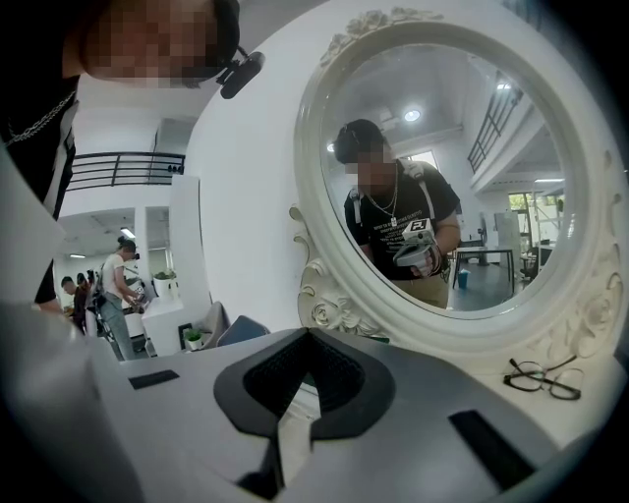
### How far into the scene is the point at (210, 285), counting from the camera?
Relative to the camera, the point at (210, 285) sits at a depth of 39.3 inches.

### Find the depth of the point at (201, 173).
The camera's distance to the point at (201, 173) comes out to 38.3 inches.

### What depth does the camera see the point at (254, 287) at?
By my estimate, the point at (254, 287) is 21.7 inches from the camera.

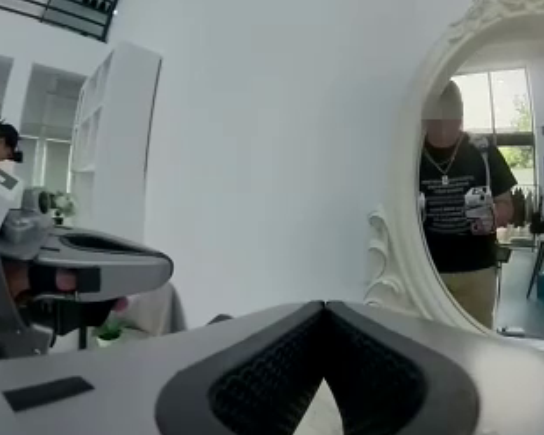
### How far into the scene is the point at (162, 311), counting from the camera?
Relative to the camera, the point at (162, 311) sits at a depth of 40.8 inches.

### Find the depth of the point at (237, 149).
The camera's distance to the point at (237, 149) comes out to 30.7 inches.

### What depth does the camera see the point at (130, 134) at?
By my estimate, the point at (130, 134) is 47.0 inches from the camera.

